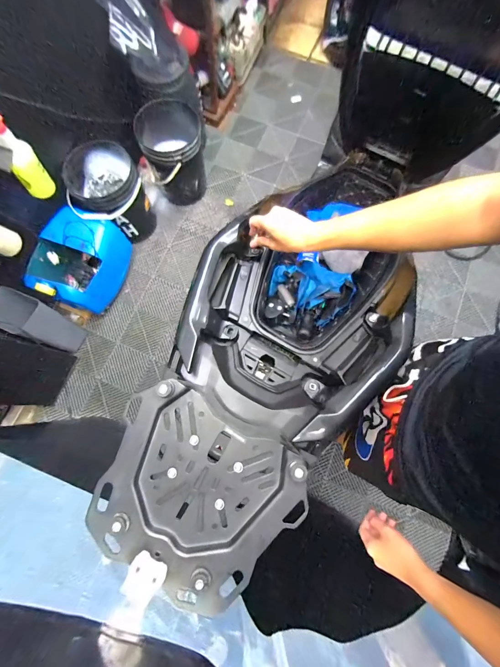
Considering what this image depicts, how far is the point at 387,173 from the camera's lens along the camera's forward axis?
83.2 cm

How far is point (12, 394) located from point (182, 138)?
1488 mm

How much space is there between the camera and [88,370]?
1352mm

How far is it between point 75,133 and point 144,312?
83.7 centimetres

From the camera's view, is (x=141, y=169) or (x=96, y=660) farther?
(x=141, y=169)

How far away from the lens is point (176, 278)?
148.3 cm

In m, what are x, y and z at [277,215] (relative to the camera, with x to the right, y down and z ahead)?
(0.050, -0.212, 0.482)

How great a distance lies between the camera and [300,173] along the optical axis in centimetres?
161.8

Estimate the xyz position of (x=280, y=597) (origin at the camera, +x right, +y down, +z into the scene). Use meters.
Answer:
(0.072, 0.619, 0.629)

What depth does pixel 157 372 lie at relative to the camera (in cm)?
136.5

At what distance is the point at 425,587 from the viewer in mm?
408

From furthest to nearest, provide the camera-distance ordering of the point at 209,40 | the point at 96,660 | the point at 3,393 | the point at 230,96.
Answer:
the point at 230,96
the point at 209,40
the point at 3,393
the point at 96,660

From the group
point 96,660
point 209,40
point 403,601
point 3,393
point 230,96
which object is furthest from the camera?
point 230,96

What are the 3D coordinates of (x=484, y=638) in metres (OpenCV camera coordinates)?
(0.296, 0.385, 0.338)

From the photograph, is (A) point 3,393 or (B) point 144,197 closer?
(A) point 3,393

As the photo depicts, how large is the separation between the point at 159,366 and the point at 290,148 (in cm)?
151.8

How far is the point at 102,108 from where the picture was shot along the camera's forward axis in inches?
47.66

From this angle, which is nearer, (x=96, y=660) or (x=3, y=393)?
(x=96, y=660)

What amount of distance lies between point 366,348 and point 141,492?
1.518ft

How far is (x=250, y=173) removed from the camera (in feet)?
5.354

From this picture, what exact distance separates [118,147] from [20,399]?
49.41 inches

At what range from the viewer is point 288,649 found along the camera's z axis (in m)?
0.538

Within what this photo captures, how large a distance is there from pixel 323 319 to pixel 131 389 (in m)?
1.134
